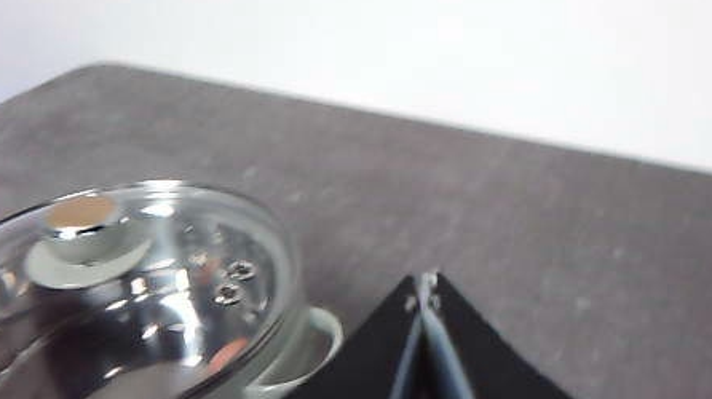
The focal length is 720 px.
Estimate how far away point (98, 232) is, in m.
0.414
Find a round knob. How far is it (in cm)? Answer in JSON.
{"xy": [83, 224], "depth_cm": 41.4}
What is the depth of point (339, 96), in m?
0.989
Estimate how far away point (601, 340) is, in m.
0.594
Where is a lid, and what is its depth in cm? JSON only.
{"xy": [94, 308], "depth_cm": 54.0}
